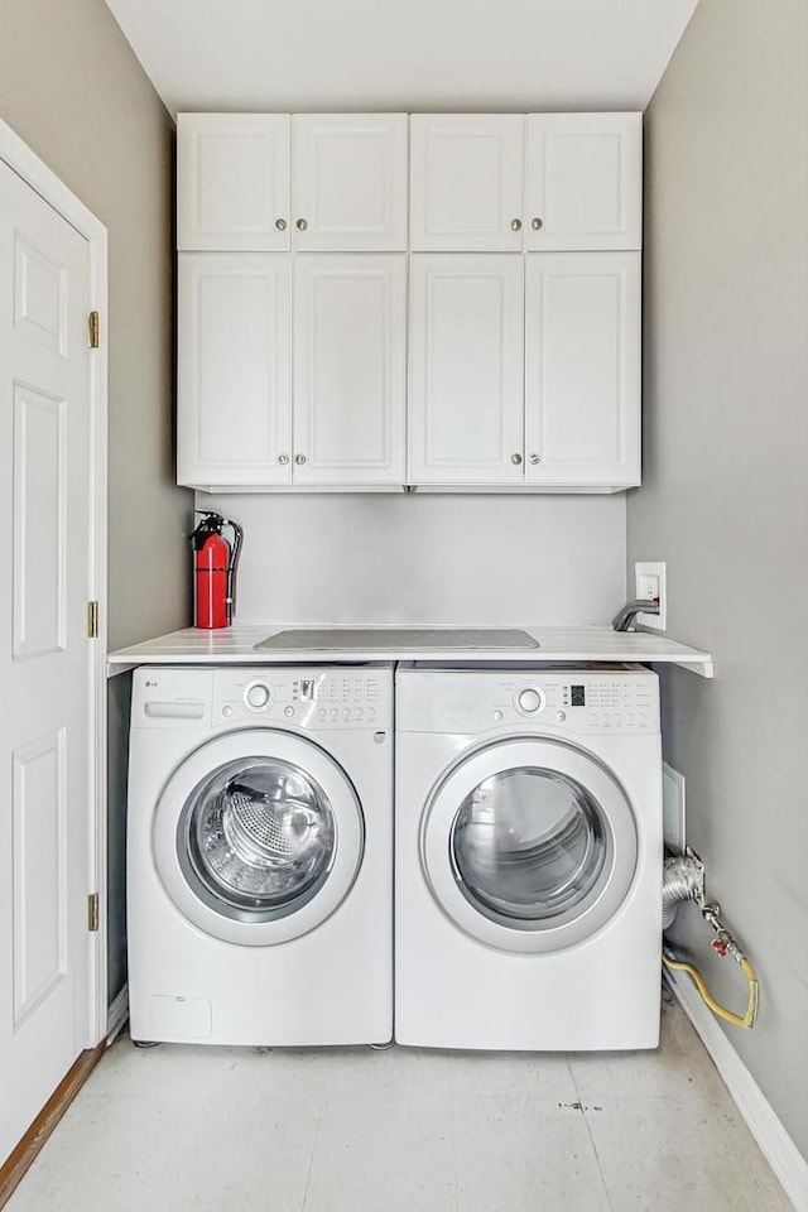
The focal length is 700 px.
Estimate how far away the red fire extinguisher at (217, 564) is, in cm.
225.6
